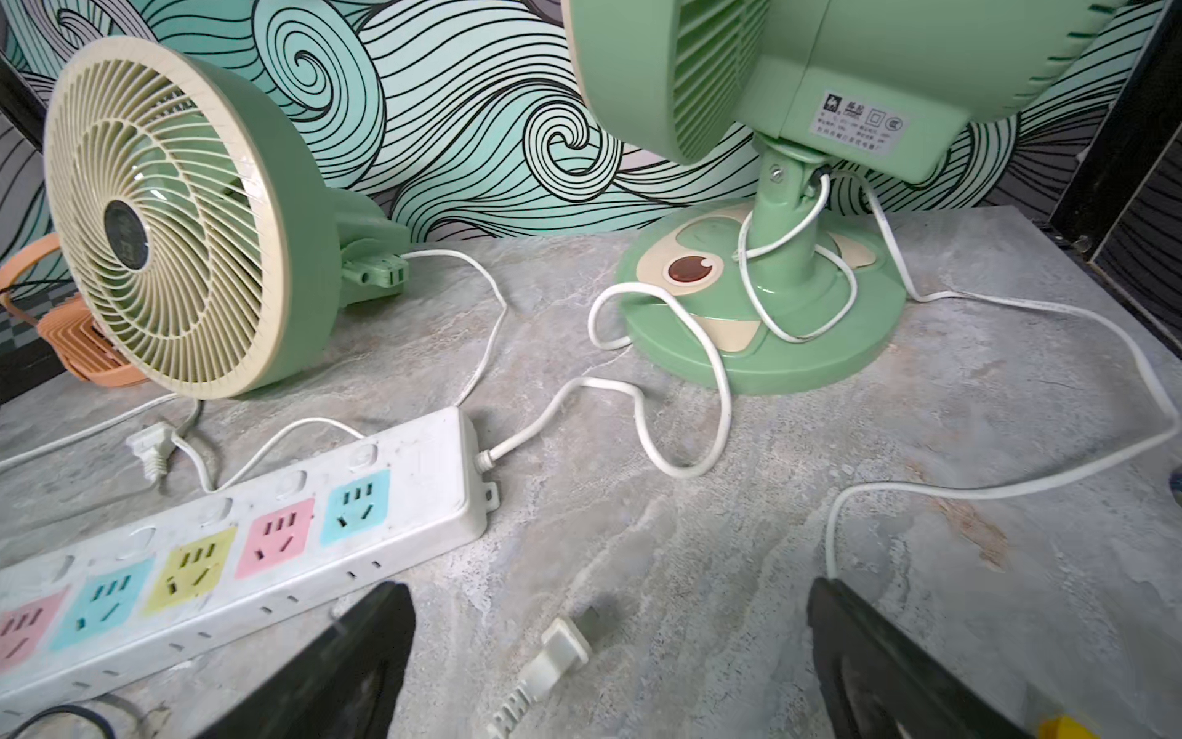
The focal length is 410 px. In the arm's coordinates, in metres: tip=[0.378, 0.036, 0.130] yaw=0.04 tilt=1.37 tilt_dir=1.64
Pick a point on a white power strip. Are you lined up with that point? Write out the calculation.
White power strip: at (257, 531)
Spot straight below the gripper: below the picture
Gap right in the picture ≈ -0.213 m
Gap up in the picture ≈ 0.085 m
Picture right, in the arm's axes = (cos(yaw), sin(yaw)) = (cos(0.04), sin(0.04)) = (0.999, 0.040)
Picture up, in the arm's axes = (-sin(yaw), cos(yaw)) = (-0.040, 0.999)
Move = gap right × picture right + gap up × picture up = -0.213 × (0.999, 0.040) + 0.085 × (-0.040, 0.999) = (-0.216, 0.076) m
New position = tip + move = (0.378, 0.036) + (-0.216, 0.076) = (0.162, 0.112) m
Distance to move = √((-0.216)² + 0.076²) = 0.229 m
Lined up (within 0.02 m)? 0.229 ≥ 0.02, so no
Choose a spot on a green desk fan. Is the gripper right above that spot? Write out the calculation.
Green desk fan: at (798, 78)
Spot straight below the gripper: below the picture
Gap right in the picture ≈ 0.105 m
Gap up in the picture ≈ 0.200 m
Picture right, in the arm's axes = (cos(yaw), sin(yaw)) = (cos(0.04), sin(0.04)) = (0.999, 0.040)
Picture up, in the arm's axes = (-sin(yaw), cos(yaw)) = (-0.040, 0.999)
Move = gap right × picture right + gap up × picture up = 0.105 × (0.999, 0.040) + 0.200 × (-0.040, 0.999) = (0.097, 0.204) m
New position = tip + move = (0.378, 0.036) + (0.097, 0.204) = (0.475, 0.240) m
Distance to move = √(0.097² + 0.204²) = 0.226 m
Lined up (within 0.02 m)? 0.226 ≥ 0.02, so no
